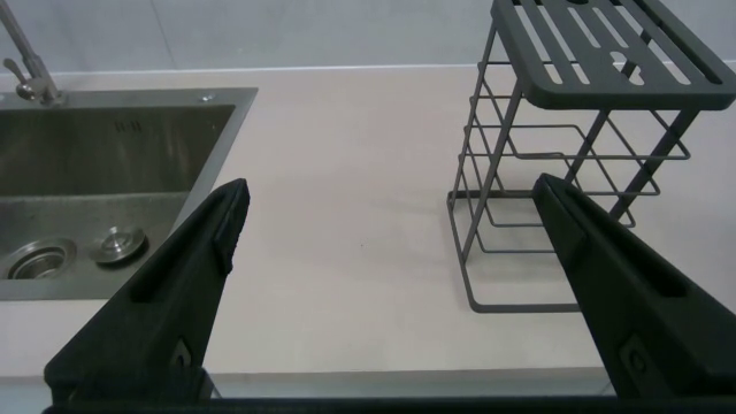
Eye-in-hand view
Please tell me the depth of the point at 116,214 as seen from the camera.
Roughly 65 cm.
In the actual world, the point at 304,213 is how far from the point at 430,231?
Looks like 14 cm.
How far back from the lens is the rack at 598,69?
Roughly 19 cm.
Report the depth difference of the point at 391,155 with respect to the point at 337,378.
20 cm more distance.
Determine the distance from the point at 575,99 to the rack at 598,69.
Just about 4 cm.
Is the point at 575,99 at less than 40 cm from the camera?
yes
Range to the point at 112,39?
Close to 66 cm.
